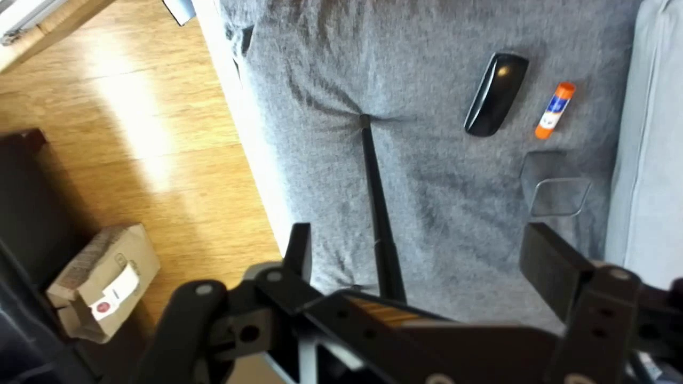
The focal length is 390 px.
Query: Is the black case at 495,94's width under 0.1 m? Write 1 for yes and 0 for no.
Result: 1
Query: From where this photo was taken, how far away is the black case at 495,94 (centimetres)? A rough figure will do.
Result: That's 68 cm.
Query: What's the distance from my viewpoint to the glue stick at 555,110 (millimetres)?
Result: That's 700 mm.
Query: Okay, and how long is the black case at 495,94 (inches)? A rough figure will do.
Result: I'd guess 6 in.
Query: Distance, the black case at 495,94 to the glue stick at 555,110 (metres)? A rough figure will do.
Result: Roughly 0.12 m.
